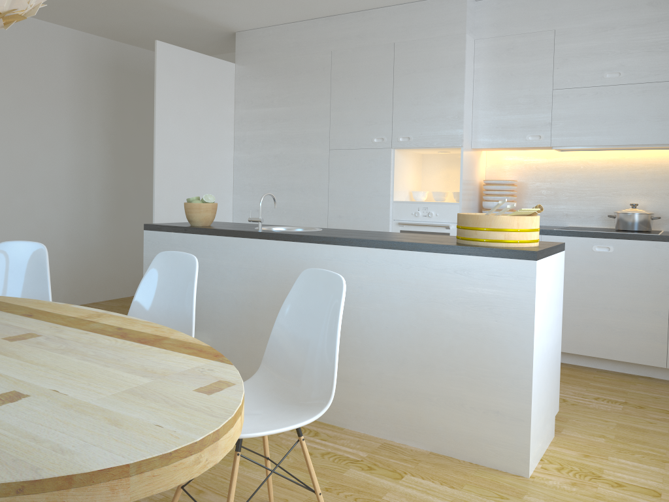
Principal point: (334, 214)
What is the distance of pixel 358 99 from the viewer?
4.87 m

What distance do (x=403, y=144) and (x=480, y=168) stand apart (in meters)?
0.69

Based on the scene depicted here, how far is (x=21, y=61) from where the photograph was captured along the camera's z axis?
17.0 ft

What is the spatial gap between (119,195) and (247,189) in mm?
1559

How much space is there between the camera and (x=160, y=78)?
482 centimetres

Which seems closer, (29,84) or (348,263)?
(348,263)

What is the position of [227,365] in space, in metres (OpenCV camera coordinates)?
(-0.27, 0.38, 1.46)

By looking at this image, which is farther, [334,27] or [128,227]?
[128,227]

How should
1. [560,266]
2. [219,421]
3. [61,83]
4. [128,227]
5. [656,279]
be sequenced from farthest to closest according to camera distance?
[128,227]
[61,83]
[656,279]
[560,266]
[219,421]

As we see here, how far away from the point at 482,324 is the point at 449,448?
1.95 feet

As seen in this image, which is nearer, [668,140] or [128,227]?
[668,140]

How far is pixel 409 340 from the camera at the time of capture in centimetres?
269

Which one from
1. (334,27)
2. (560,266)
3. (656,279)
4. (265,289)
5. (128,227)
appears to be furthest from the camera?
(128,227)

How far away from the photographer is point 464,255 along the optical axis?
2542 mm

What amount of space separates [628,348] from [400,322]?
6.60ft

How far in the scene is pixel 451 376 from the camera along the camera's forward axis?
2580 mm

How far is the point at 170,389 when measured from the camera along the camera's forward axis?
128cm

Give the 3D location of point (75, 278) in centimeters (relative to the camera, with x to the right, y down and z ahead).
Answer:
(-256, 64, 572)

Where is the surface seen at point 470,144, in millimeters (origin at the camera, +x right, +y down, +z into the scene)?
(1063, -547, 4536)

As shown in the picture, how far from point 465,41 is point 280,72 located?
68.9 inches

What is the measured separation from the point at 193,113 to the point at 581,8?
323 cm

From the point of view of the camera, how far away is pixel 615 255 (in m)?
3.85

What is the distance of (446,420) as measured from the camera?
8.53ft
